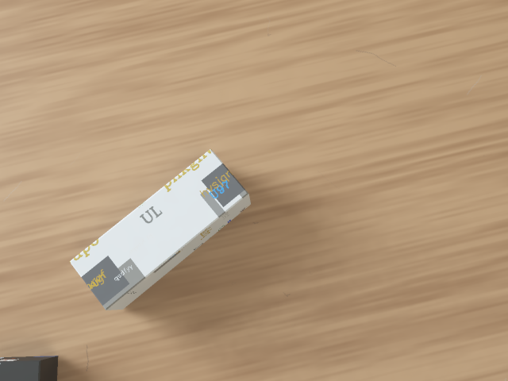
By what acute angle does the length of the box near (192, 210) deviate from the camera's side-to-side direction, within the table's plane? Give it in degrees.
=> 40
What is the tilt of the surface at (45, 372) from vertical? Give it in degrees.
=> 0
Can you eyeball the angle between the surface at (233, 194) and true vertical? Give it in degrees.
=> 90
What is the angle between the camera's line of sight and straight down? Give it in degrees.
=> 12
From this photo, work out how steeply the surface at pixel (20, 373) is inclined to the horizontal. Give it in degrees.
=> 0
